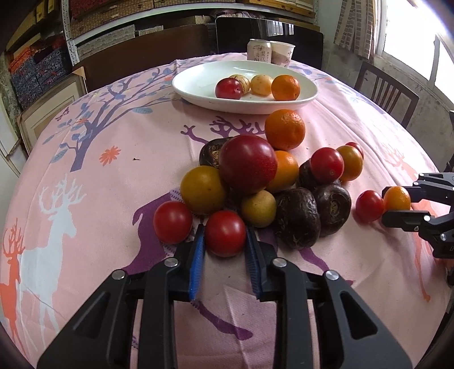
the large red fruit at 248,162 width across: 3.7 cm
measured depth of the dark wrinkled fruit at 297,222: 10.1 cm
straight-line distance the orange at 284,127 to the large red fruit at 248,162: 8.4 cm
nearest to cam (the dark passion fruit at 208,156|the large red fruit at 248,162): the large red fruit
